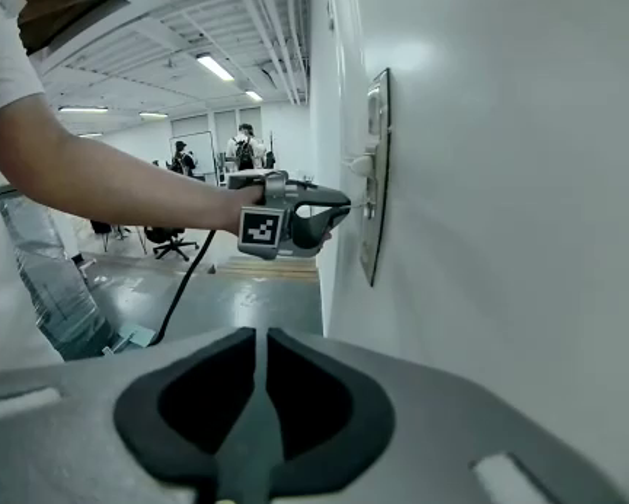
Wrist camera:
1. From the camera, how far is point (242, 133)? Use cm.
271.9 centimetres
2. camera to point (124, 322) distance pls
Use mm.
1043 millimetres
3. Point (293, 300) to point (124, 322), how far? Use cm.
111.3 centimetres
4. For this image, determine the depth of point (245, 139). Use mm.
2679 millimetres
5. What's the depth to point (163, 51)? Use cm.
157.2 centimetres
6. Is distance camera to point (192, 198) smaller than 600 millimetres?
Yes
